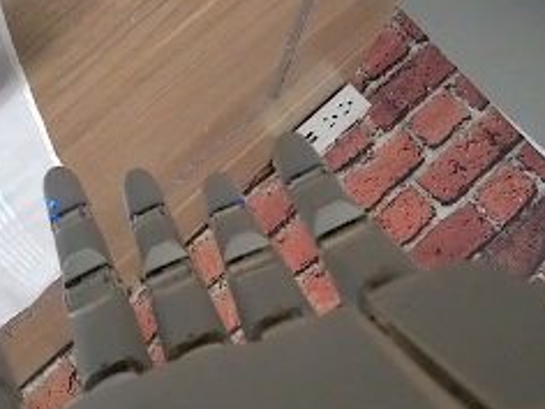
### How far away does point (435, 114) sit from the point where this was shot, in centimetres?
About 93.6 cm

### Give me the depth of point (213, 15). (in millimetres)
About 320 mm

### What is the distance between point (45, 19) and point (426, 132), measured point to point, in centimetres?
About 79.1 cm

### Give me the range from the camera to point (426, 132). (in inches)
About 36.4 in

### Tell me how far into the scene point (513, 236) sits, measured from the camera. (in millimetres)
About 902 mm

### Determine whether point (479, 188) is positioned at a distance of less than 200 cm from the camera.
Yes

